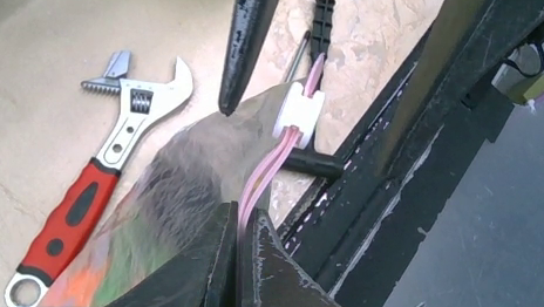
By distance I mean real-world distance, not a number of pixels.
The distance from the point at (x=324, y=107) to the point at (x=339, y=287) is 18.3 centimeters.
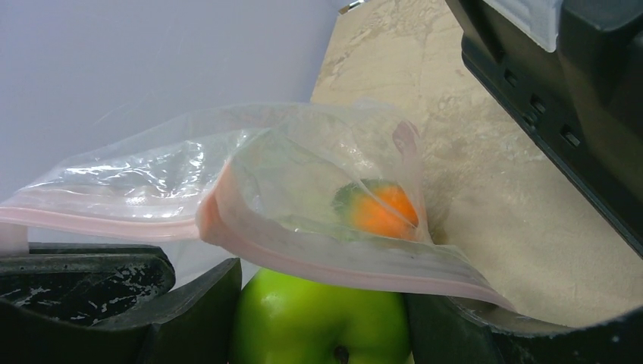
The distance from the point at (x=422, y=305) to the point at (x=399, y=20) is 45.8 centimeters.
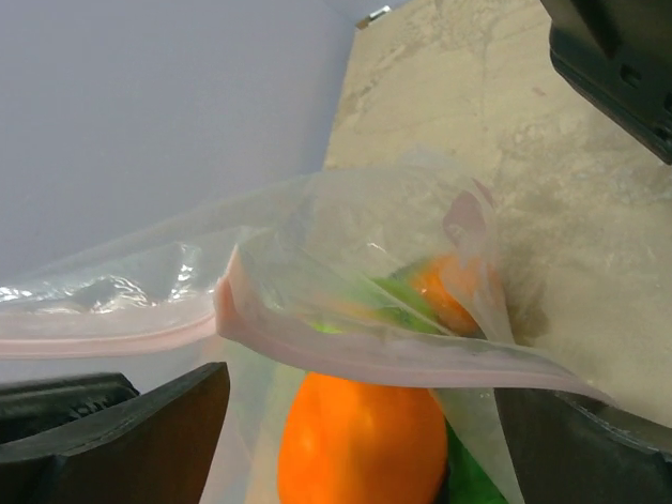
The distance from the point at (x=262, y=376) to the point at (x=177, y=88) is 32.4 centimeters.
